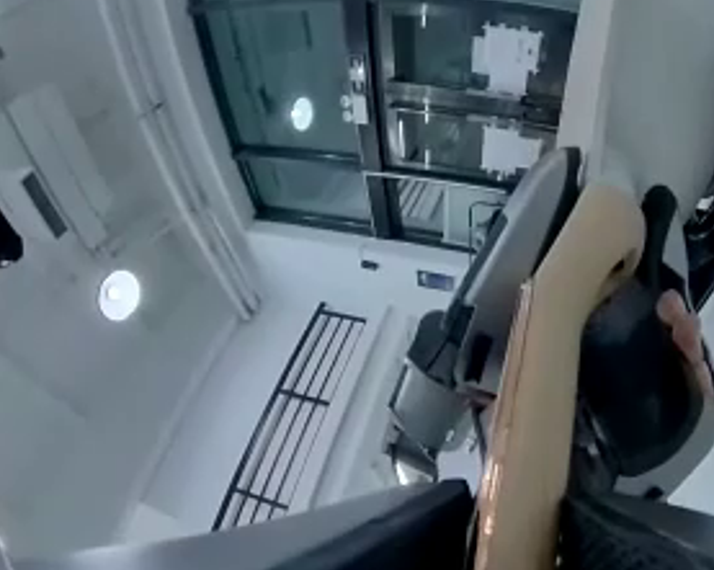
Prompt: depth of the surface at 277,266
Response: 5390mm

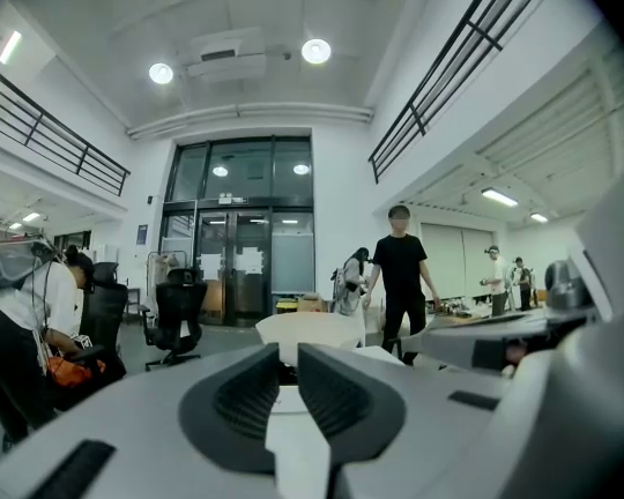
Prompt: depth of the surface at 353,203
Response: 3424mm

